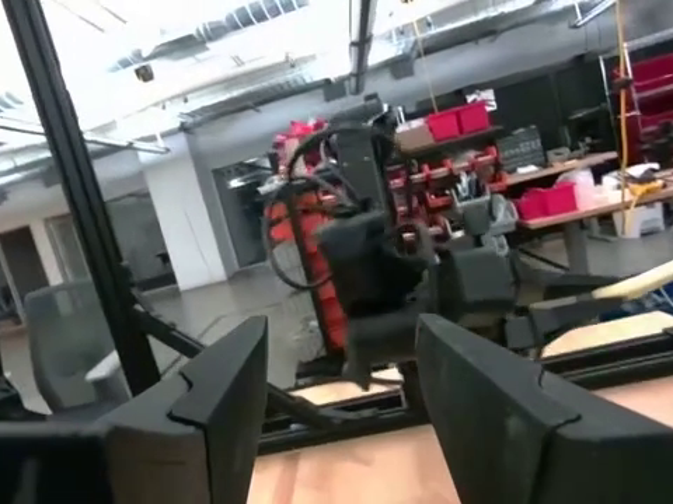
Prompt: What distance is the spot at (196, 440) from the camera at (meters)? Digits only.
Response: 0.054

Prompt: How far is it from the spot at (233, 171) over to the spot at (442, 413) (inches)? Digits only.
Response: 210.9

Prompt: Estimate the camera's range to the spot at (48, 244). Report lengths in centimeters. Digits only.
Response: 465.7

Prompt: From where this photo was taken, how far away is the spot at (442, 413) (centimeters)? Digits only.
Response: 9.2

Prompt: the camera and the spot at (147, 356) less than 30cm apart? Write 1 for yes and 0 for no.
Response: 0

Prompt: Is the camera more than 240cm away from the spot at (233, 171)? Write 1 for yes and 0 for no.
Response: 1

